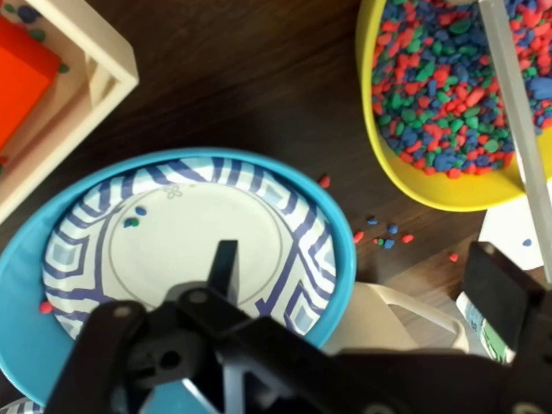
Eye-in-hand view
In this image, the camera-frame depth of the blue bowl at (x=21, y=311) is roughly 194 mm.
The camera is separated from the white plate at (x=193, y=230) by 249 mm.
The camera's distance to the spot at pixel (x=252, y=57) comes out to 219 mm.
